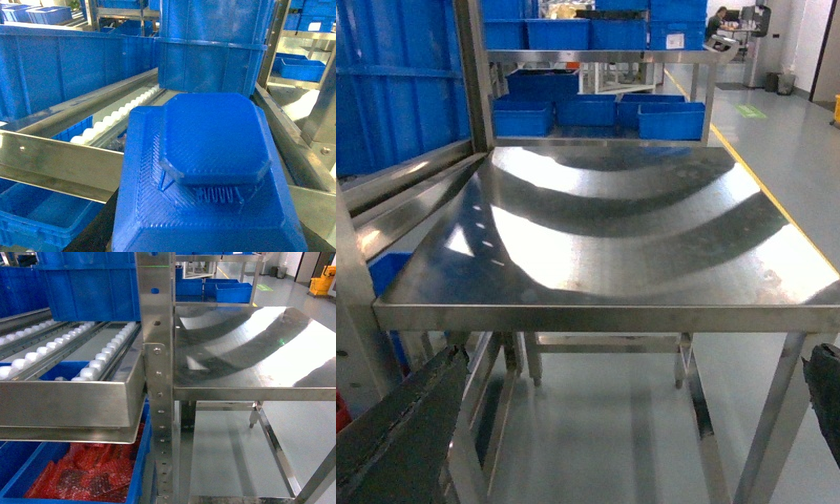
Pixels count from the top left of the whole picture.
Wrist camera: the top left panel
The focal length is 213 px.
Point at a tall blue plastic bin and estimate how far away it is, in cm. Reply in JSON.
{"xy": [210, 47], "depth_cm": 66.1}
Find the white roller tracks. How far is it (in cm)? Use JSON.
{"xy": [117, 117], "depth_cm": 49.1}
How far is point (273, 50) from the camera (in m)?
0.87
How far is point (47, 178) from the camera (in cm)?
33.7
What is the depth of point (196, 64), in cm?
69.3
